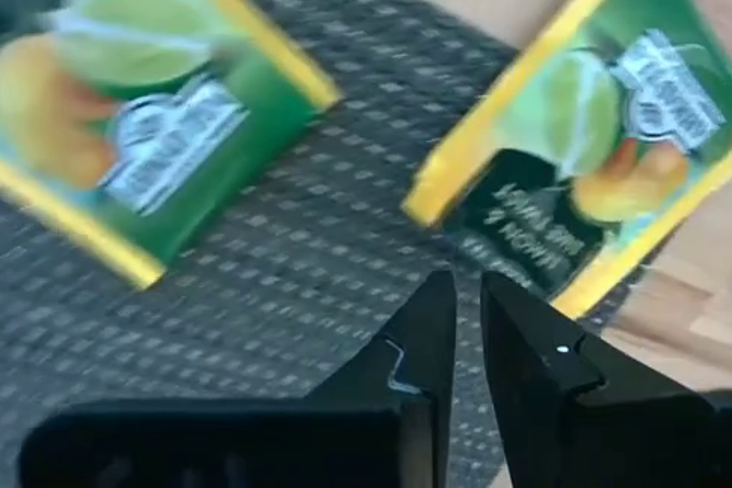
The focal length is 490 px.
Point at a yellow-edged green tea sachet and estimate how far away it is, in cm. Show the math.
Position in the image: (621, 120)
Edges: (467, 253), (711, 32)
Apparent span = √((711 - 467)² + (253 - 32)²) = 329 px
True span ≈ 7.6 cm
Depth = focal length × true span / apparent span = 490 × 7.6 / 329 = 11.3 cm
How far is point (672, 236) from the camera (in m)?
0.14
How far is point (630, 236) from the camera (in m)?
0.13
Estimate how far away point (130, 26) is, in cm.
9.3
